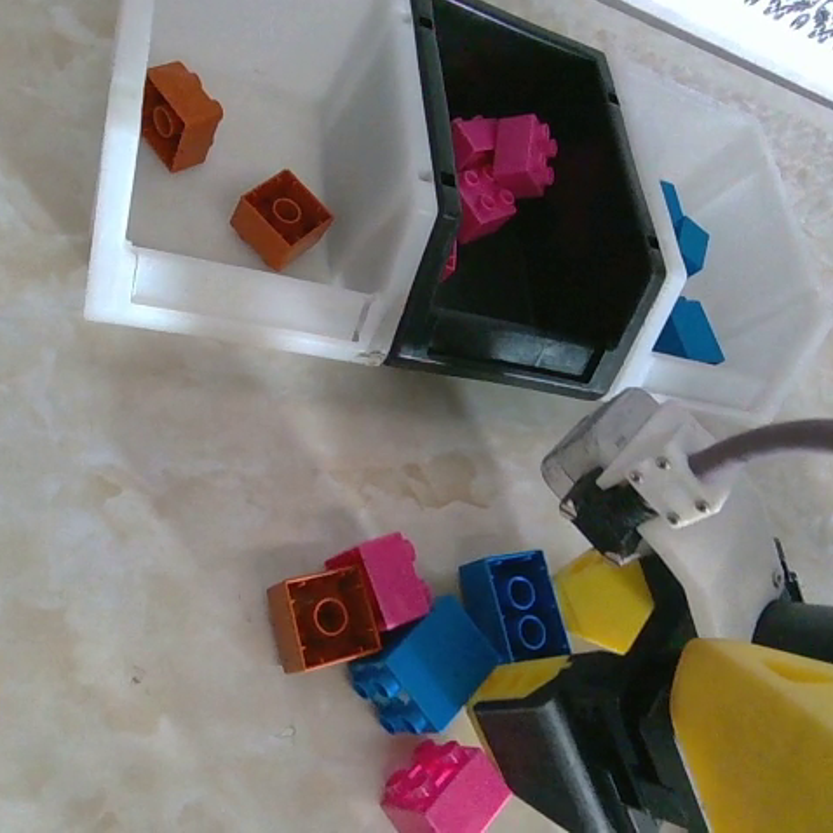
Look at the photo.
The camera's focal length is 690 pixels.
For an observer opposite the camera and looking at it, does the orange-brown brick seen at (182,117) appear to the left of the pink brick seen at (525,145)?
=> No
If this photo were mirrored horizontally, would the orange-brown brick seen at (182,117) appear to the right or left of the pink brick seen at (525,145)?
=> Right
